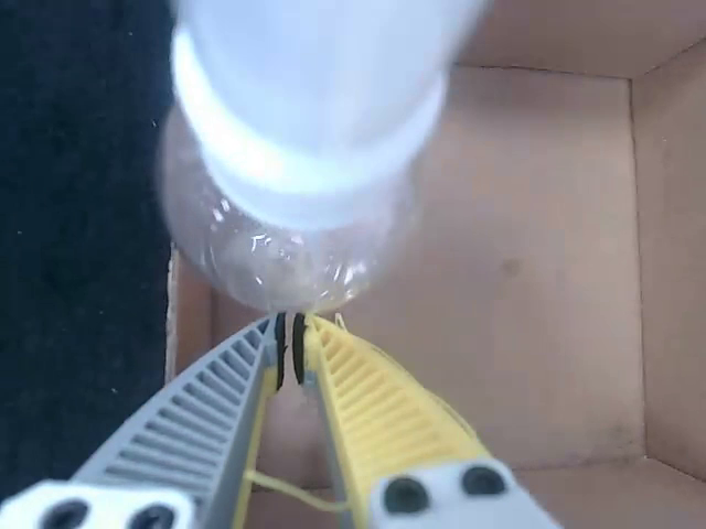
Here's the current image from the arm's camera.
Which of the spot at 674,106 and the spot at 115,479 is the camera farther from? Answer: Of the spot at 674,106 and the spot at 115,479, the one sitting further away is the spot at 674,106.
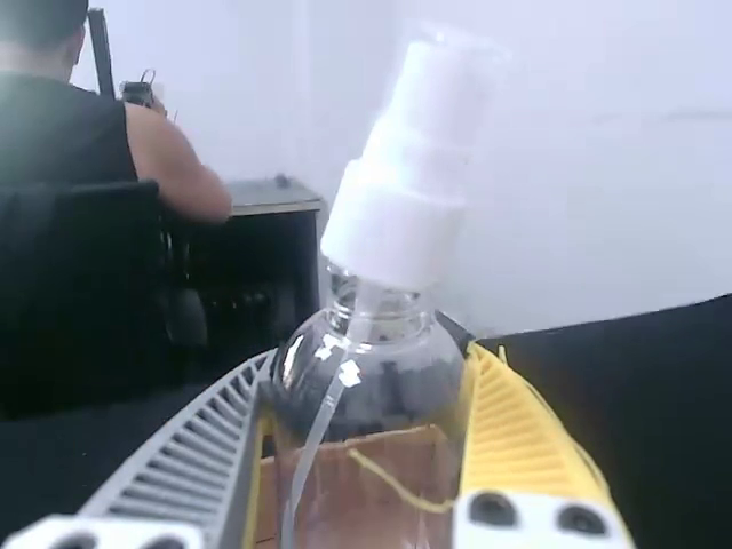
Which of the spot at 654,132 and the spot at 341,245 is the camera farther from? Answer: Of the spot at 654,132 and the spot at 341,245, the one sitting further away is the spot at 654,132.
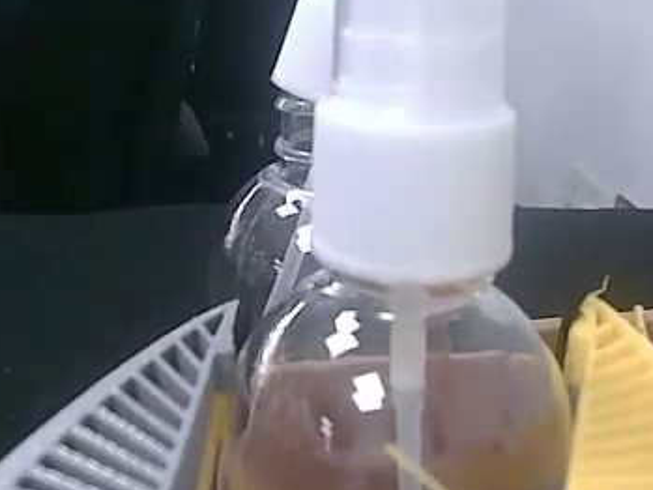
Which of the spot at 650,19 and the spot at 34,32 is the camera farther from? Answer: Of the spot at 650,19 and the spot at 34,32, the one sitting further away is the spot at 650,19.
